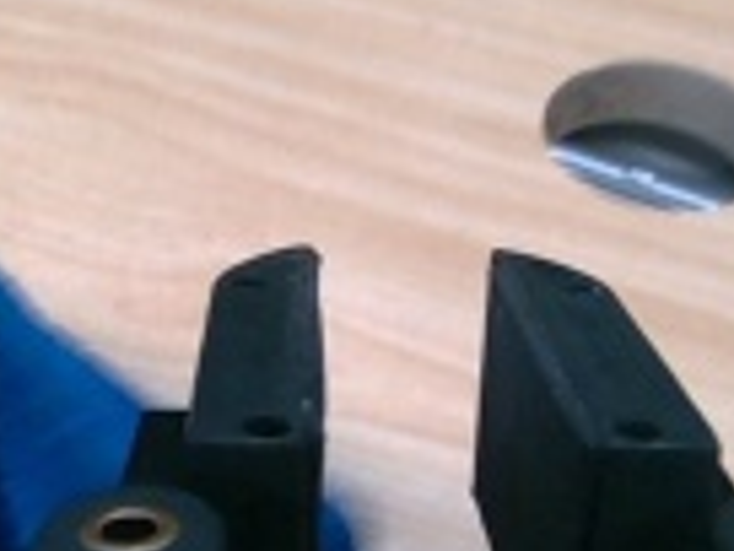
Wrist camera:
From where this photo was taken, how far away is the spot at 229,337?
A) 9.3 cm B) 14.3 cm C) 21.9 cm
A)
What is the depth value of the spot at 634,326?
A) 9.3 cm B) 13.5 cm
A)
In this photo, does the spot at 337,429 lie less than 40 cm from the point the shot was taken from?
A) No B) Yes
B)
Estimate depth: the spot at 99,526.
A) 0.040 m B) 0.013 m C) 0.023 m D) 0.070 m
D)
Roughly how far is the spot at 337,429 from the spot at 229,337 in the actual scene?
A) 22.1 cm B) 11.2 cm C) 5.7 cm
B)
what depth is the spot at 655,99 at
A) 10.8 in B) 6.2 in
A)
